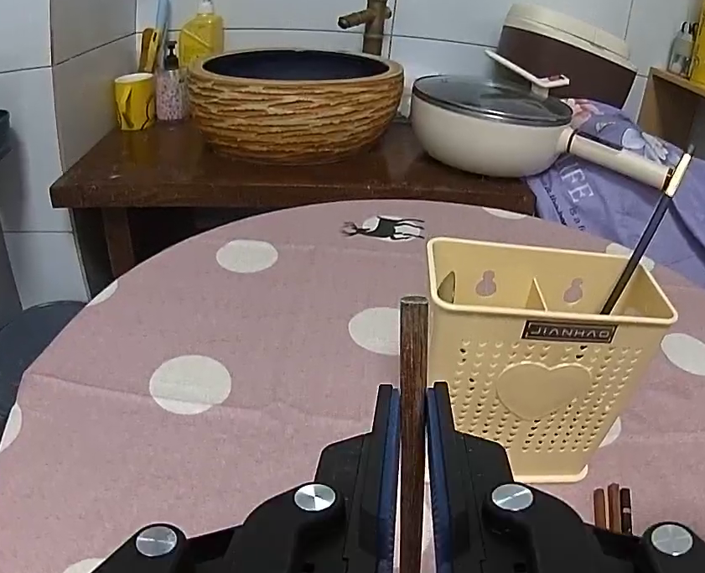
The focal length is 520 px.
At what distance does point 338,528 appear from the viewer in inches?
2.96

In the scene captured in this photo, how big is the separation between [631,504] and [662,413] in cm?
11.3

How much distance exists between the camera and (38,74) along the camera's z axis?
67.3 cm

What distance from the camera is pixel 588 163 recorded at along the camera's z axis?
775mm

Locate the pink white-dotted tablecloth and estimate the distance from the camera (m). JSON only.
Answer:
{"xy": [216, 340], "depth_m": 0.450}

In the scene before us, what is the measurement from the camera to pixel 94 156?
822 millimetres

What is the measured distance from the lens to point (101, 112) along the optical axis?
0.89 meters

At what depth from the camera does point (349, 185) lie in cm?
74.9

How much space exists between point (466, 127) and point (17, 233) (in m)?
0.83

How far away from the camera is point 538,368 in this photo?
0.880ft

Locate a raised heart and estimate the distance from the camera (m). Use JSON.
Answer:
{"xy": [544, 389], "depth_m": 0.278}

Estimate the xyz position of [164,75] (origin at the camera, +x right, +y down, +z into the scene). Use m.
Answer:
(-0.389, -0.416, 0.927)

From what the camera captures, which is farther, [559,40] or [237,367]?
[559,40]

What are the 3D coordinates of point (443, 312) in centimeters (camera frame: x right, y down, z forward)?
(4.5, 1.3, 25.2)

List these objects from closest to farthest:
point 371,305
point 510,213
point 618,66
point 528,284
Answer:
1. point 528,284
2. point 371,305
3. point 510,213
4. point 618,66

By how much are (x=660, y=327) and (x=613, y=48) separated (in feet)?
3.05

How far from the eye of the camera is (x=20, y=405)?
0.36 metres

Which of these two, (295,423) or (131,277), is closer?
(295,423)

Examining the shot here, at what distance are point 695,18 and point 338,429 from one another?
4.553ft
